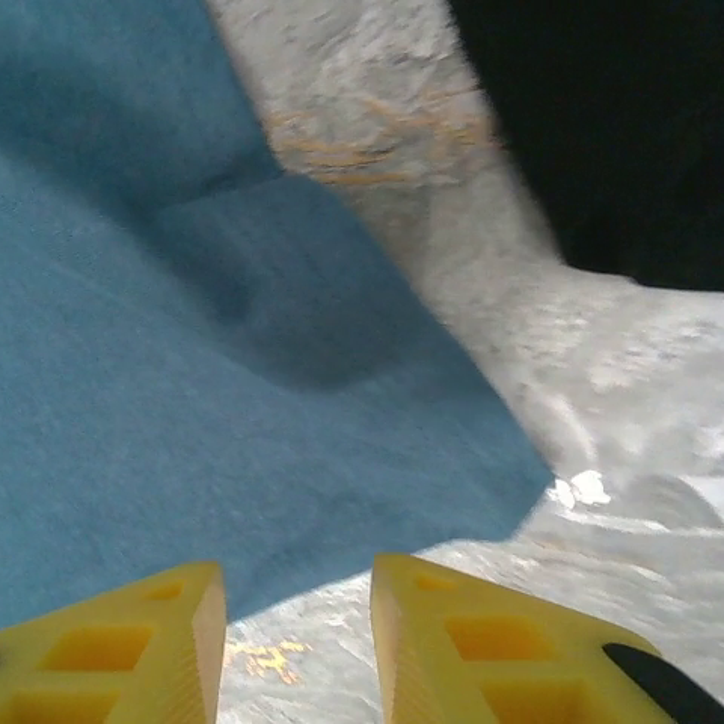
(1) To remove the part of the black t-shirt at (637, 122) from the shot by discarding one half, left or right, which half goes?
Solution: Right
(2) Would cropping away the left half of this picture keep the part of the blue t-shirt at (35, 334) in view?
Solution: No
